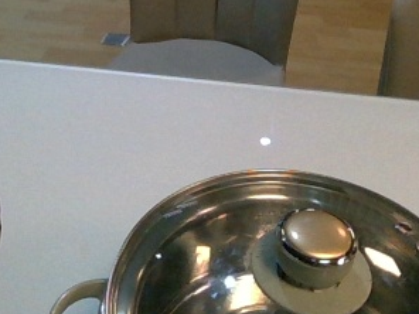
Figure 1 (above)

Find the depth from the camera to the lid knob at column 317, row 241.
Depth: 329 millimetres.
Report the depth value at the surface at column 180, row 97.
Maybe 817 millimetres.
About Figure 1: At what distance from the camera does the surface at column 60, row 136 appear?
Its depth is about 723 millimetres.
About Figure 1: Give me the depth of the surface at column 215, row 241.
The depth is 435 millimetres.
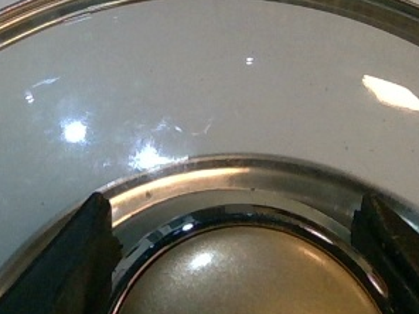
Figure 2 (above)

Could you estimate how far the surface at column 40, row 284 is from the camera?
Around 76 millimetres.
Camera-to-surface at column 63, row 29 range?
Looks like 177 millimetres.
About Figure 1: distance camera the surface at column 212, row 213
The surface at column 212, row 213 sits about 428 millimetres away.
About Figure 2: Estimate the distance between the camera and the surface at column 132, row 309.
82 millimetres.
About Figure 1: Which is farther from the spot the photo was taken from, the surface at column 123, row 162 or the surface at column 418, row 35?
I think the surface at column 418, row 35.
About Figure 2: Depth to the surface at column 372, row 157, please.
166 millimetres or so.
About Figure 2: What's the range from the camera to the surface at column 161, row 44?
Its depth is about 181 millimetres.
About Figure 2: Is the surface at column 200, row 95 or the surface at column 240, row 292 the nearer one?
The surface at column 240, row 292 is nearer.
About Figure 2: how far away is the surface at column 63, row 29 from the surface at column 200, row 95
I get 49 millimetres.
